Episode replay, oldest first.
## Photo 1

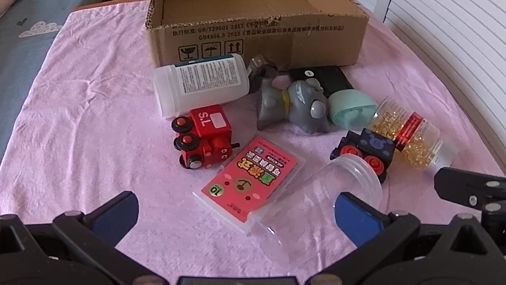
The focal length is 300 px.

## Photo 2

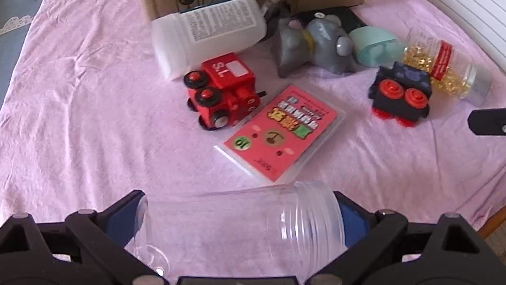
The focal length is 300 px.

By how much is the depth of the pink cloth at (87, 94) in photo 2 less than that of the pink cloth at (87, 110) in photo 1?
53 mm
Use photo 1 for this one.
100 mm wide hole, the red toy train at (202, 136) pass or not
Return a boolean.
true
